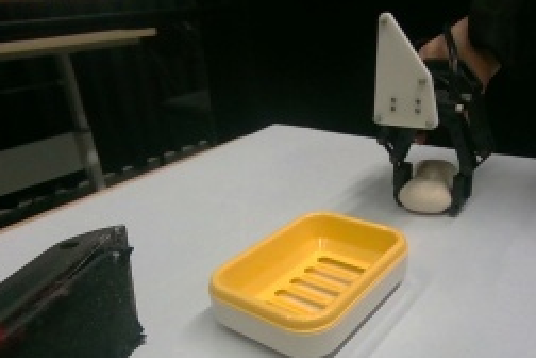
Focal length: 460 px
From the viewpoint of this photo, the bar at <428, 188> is 43.5 cm away.
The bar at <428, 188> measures 4.6 cm across.
